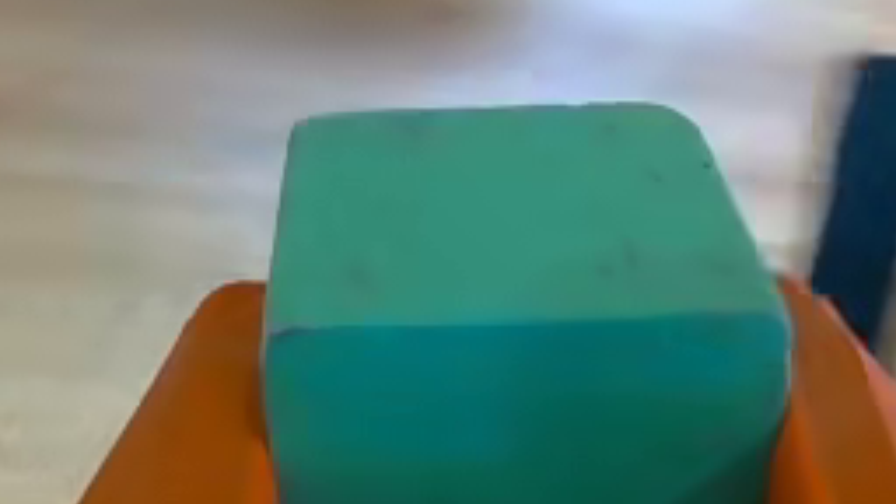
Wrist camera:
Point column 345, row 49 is 0.00 meters above the table.
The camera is 0.20 meters above the table.
